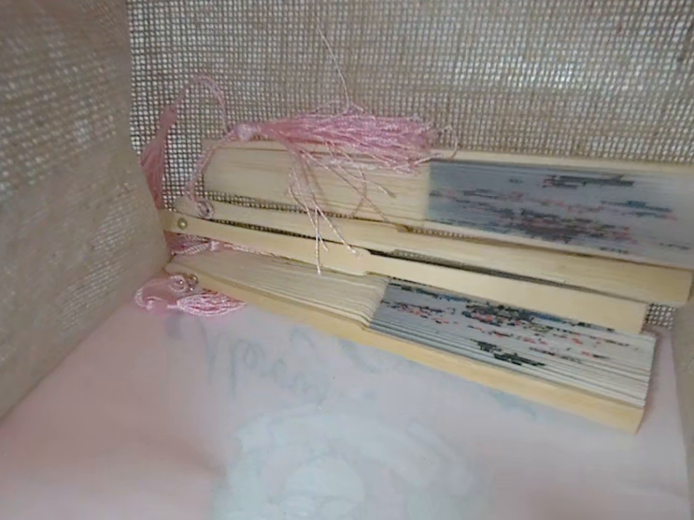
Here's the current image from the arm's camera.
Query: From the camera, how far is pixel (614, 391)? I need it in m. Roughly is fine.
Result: From the lens, pixel (614, 391) is about 0.21m away.
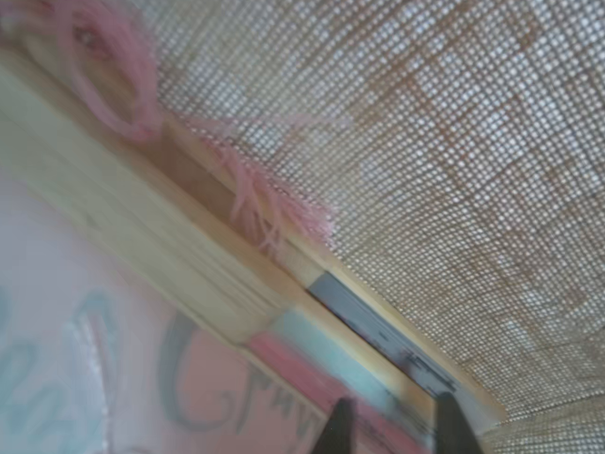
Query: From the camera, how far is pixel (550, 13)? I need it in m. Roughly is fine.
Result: From the lens, pixel (550, 13) is about 0.07m away.
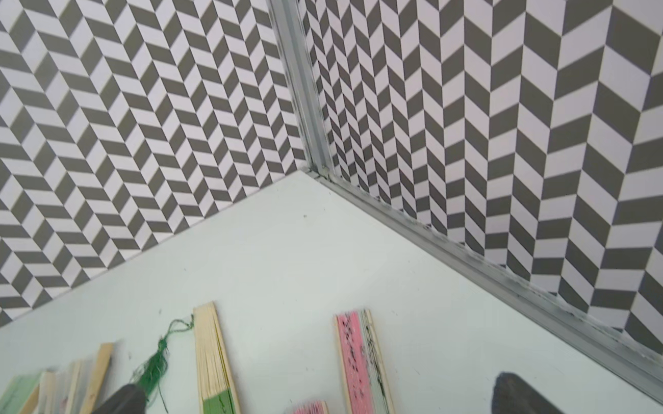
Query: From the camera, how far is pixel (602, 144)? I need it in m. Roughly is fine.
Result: From the lens, pixel (602, 144) is about 0.25m away.
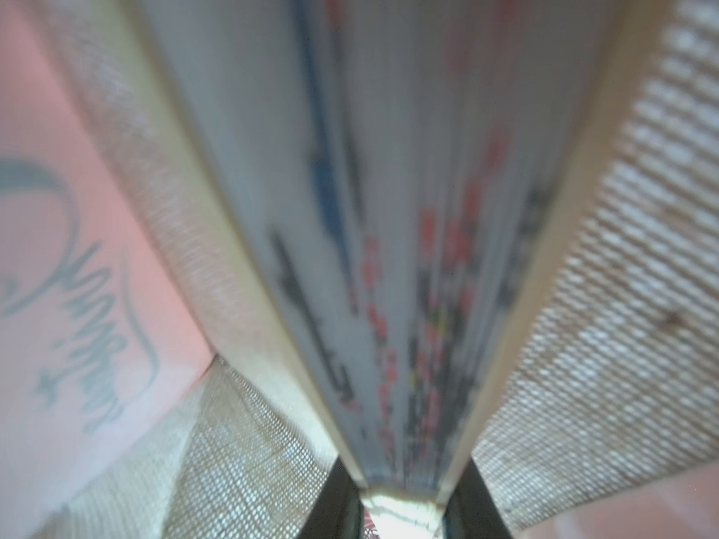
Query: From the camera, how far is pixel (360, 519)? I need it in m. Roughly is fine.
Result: From the lens, pixel (360, 519) is about 0.08m away.
